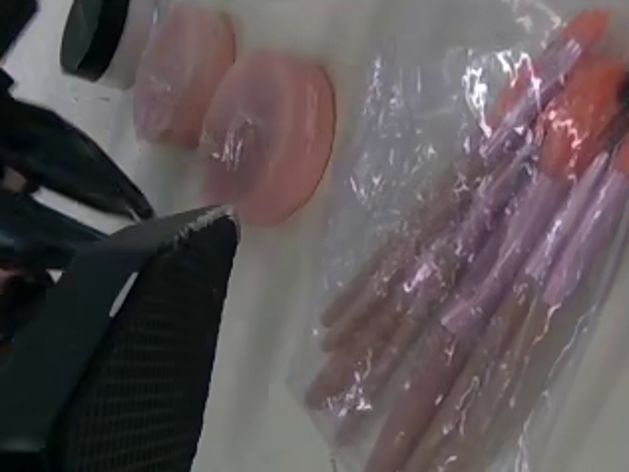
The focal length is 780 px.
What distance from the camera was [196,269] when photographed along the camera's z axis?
8.8 centimetres

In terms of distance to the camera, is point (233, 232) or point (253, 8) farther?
point (253, 8)

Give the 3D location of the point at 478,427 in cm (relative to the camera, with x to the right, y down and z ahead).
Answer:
(3.4, 4.0, 16.5)

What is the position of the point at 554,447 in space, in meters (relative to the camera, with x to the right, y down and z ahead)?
(0.045, 0.040, 0.148)

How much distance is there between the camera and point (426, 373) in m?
0.18

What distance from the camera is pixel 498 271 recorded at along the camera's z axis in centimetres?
16.5

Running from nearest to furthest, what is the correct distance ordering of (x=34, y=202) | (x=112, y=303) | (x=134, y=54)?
(x=112, y=303) < (x=34, y=202) < (x=134, y=54)

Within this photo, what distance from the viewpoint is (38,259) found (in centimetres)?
18.8

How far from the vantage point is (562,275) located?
151 millimetres

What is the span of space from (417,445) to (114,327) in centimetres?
12.4

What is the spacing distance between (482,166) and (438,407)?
0.05 metres

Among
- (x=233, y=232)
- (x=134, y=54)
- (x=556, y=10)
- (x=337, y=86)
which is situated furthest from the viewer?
(x=134, y=54)

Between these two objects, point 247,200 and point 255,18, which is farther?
point 255,18

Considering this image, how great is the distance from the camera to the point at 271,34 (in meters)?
0.28

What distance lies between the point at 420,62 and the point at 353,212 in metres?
0.04

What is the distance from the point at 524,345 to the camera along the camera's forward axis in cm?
15.7

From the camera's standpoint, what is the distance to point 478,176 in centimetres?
17.5

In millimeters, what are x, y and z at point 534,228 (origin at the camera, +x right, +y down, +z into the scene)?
(45, -2, 158)

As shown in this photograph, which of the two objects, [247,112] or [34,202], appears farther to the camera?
[247,112]

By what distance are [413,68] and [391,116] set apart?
1.4 cm

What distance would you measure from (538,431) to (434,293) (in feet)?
0.14

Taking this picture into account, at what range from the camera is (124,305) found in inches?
2.78

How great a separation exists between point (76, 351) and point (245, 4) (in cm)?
25.8
